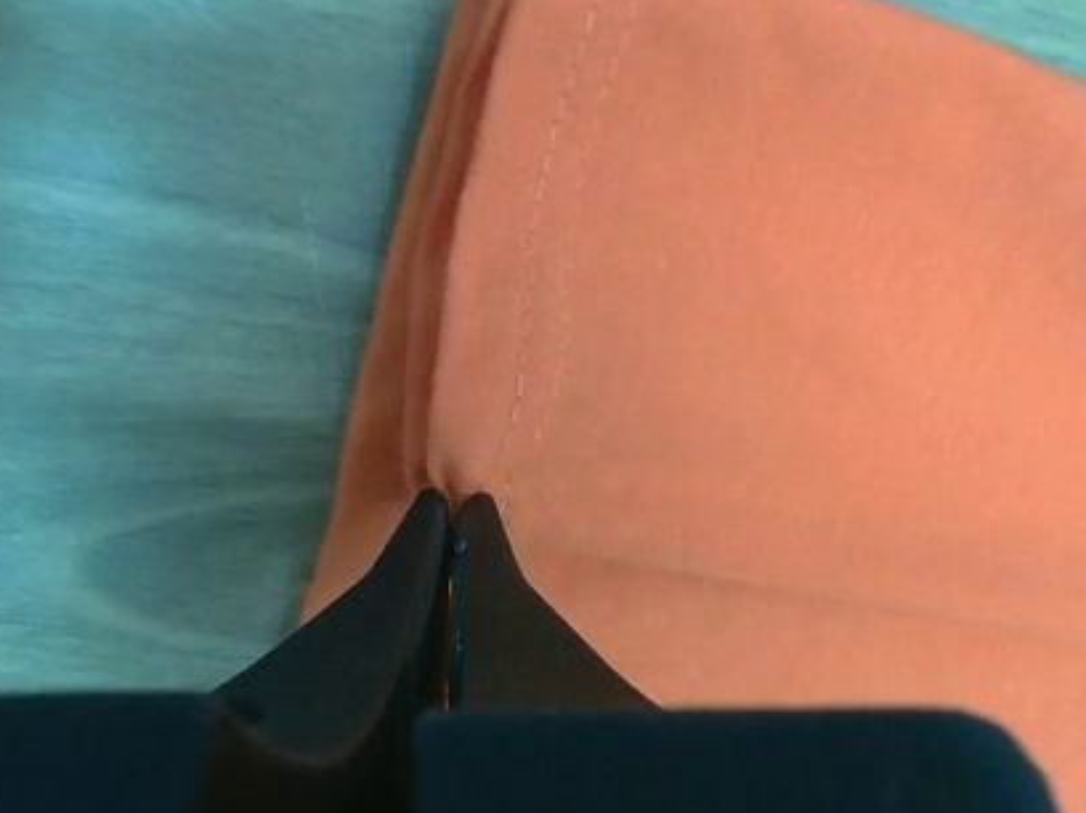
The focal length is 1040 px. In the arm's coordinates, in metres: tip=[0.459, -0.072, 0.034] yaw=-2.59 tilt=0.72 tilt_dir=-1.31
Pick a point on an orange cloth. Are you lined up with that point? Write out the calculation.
Orange cloth: pixel (872, 362)
Where the gripper would land, going straight down: (439, 475)
Offset right in the image: about 0.077 m
Offset up in the image: about 0.014 m
Image right, in the arm's axes = (cos(yaw), sin(yaw)) = (cos(-2.59), sin(-2.59)) = (-0.852, -0.524)
Image up, in the arm's axes = (-sin(yaw), cos(yaw)) = (0.524, -0.852)
Move = offset right * image right + offset up * image up = 0.077 * (-0.852, -0.524) + 0.014 * (0.524, -0.852) = (-0.058, -0.052) m
New position = tip + move = (0.459, -0.072) + (-0.058, -0.052) = (0.401, -0.124) m
Distance to move = sqrt((-0.058)^2 + (-0.052)^2) = 0.078 m
Lined up (within 0.02 m)? 0.078 >= 0.02, so no
